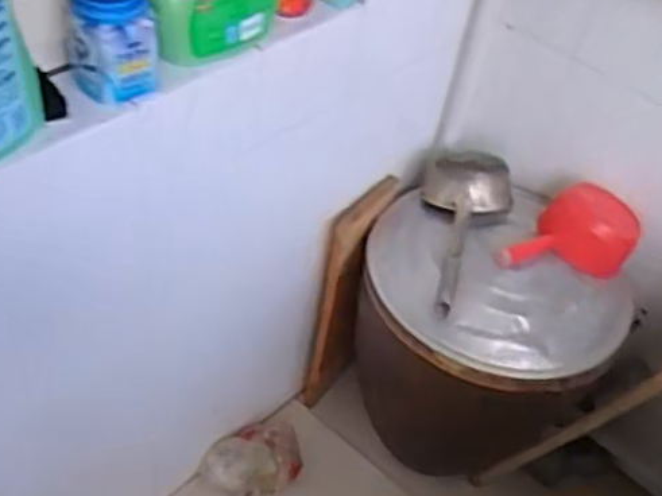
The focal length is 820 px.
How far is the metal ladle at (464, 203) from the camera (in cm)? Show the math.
Edge pixels: (427, 159), (448, 315)
Real size: about 27.7 cm
Size in the image = sqrt((448 - 427)^2 + (315 - 159)^2) = 157 px
Distance from the camera = focal length * real size / size in the image = 820 * 27.7 / 157 = 144.7 cm
